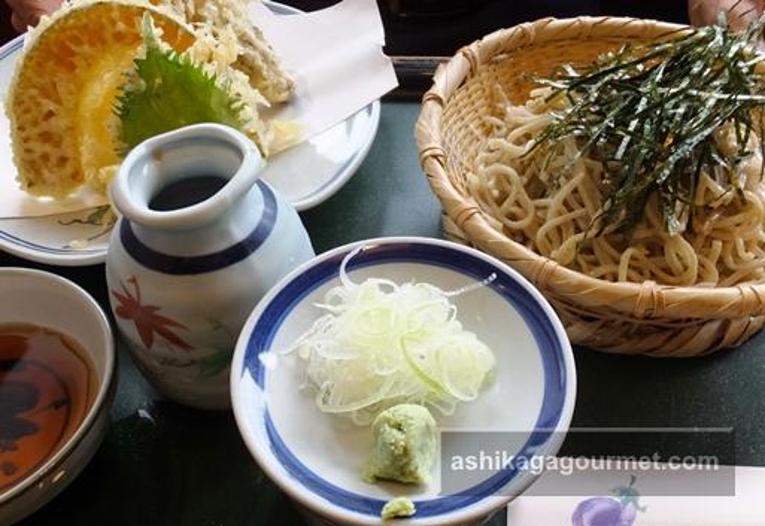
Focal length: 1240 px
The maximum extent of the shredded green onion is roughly 2.6 inches.
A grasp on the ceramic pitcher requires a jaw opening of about 2.7 inches.
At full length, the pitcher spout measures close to 2.1 inches.
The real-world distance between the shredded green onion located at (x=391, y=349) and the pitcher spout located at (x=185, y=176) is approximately 3.7 inches.
